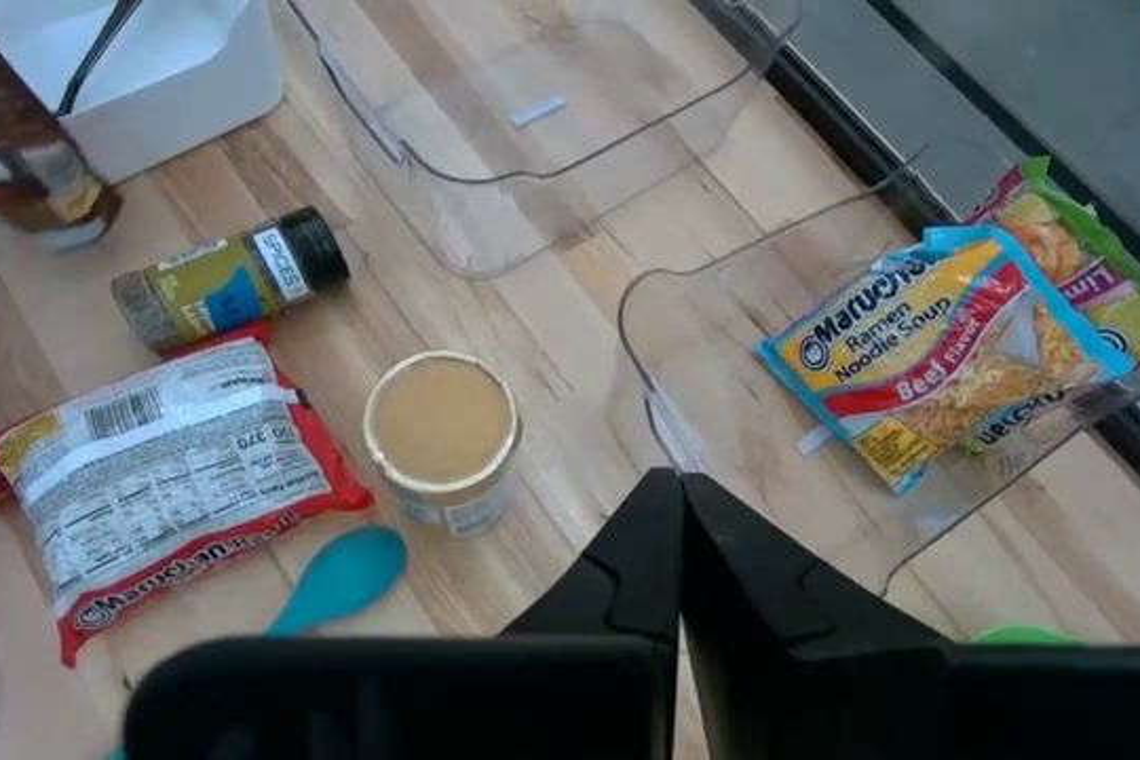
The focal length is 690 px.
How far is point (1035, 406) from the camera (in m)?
0.353
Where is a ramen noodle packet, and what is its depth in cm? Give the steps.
Position in the image: (946, 336)
Edge pixels: (834, 434), (1048, 283)
Span in pixels = √((1048 − 834)² + (434 − 283)²) = 262 px
Physical span ≈ 13.2 cm
Distance = focal length × physical span ÷ span in pixels = 690 × 13.2 ÷ 262 = 34.8 cm
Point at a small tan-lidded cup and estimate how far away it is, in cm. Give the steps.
Position in the image: (440, 412)
Edge pixels: (389, 480), (514, 400)
Span in pixels = √((514 − 389)² + (480 − 400)²) = 148 px
Physical span ≈ 5.5 cm
Distance = focal length × physical span ÷ span in pixels = 690 × 5.5 ÷ 148 = 25.6 cm
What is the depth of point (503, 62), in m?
0.485
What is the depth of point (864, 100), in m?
1.856
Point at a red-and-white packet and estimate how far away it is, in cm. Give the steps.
Position in the image: (174, 467)
Edge pixels: (112, 385), (212, 569)
Span in pixels = √((212 − 112)² + (569 − 385)²) = 209 px
Physical span ≈ 9.8 cm
Distance = focal length × physical span ÷ span in pixels = 690 × 9.8 ÷ 209 = 32.4 cm
